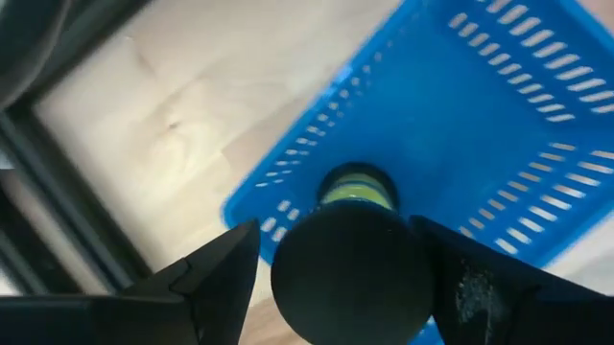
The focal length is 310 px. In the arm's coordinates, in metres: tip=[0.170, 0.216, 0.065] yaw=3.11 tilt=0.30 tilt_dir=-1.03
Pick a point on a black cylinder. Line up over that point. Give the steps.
Black cylinder: at (350, 266)
Spot straight below the gripper: (337, 229)
Gap right in the picture ~ 0.005 m
Gap up in the picture ~ -0.002 m
Picture right, in the arm's axes = (cos(yaw), sin(yaw)) = (cos(3.11), sin(3.11)) = (-1.000, 0.032)
Picture up, in the arm's axes = (-sin(yaw), cos(yaw)) = (-0.032, -1.000)
Move = gap right * picture right + gap up * picture up = 0.005 * (-1.000, 0.032) + (-0.002) * (-0.032, -1.000) = (-0.005, 0.002) m
Goal = tip + move = (0.170, 0.216) + (-0.005, 0.002) = (0.165, 0.218) m
Distance to move = sqrt((-0.005)**2 + 0.002**2) = 0.005 m
Lined up before moving (within 0.02 m)? 0.005 < 0.02, so yes
